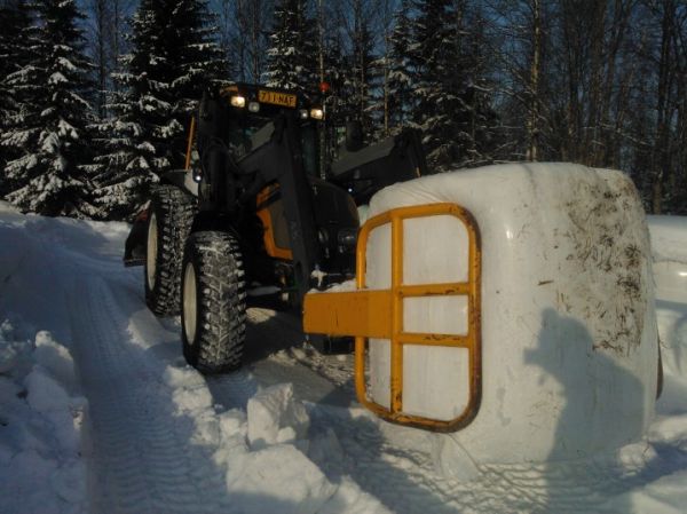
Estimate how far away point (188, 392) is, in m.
3.57
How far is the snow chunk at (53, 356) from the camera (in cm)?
362.3
